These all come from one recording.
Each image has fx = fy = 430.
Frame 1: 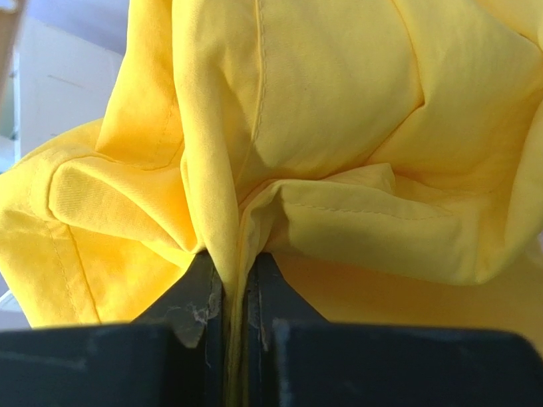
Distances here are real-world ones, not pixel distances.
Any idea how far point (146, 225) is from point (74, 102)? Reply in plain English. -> A string stretched from point (146, 225) to point (74, 102) would measure 40.7cm.
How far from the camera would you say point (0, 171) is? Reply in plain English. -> From the viewpoint of this photo, point (0, 171) is 41.4cm away.
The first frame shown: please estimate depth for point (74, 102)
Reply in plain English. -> Measured from the camera, point (74, 102) is 47.0cm away.
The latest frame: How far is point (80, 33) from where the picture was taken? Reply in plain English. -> The range from the camera to point (80, 33) is 58.0cm.
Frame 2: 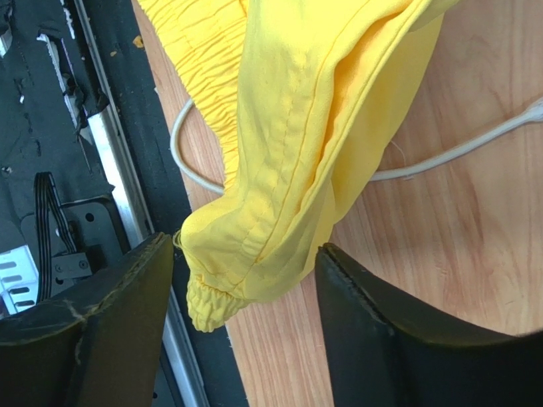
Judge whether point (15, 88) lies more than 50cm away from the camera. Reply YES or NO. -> NO
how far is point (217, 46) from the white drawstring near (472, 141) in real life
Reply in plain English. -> The distance from the white drawstring near (472, 141) to point (217, 46) is 14.5cm.
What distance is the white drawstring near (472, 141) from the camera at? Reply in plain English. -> The white drawstring near (472, 141) is at a depth of 23.9cm.
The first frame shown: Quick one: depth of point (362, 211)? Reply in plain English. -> Point (362, 211) is at a depth of 12.9cm.
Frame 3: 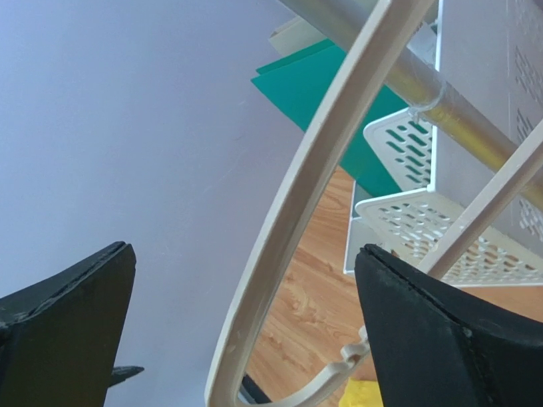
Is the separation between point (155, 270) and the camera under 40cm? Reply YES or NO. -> NO
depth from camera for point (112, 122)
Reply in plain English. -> From the look of it, point (112, 122) is 68.7cm from the camera.
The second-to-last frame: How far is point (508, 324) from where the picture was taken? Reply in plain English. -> The camera depth at point (508, 324) is 26.9cm.
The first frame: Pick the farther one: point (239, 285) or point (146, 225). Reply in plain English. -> Seen from the camera, of point (239, 285) and point (146, 225) the further one is point (146, 225).
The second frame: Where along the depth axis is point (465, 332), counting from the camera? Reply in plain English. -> The distance between the lens and point (465, 332) is 7.5cm.
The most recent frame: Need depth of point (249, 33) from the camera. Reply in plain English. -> Relative to the camera, point (249, 33) sits at a depth of 77.7cm.
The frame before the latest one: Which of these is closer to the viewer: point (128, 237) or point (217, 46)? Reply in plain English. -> In the depth comparison of point (128, 237) and point (217, 46), the closer one is point (217, 46).
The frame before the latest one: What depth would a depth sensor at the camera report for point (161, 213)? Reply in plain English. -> Measured from the camera, point (161, 213) is 28.1cm away.
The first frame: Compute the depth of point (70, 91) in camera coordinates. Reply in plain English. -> The distance between the lens and point (70, 91) is 47.2cm.
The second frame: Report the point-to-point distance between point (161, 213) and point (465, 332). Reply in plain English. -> Measured in 3D, the distance from point (161, 213) to point (465, 332) is 23.3cm.
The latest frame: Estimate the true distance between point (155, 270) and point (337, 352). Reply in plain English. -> The straight-line distance between point (155, 270) and point (337, 352) is 35.0cm.
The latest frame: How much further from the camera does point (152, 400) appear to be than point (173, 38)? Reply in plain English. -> The additional distance from the camera to point (152, 400), beyond point (173, 38), is 12.0cm.
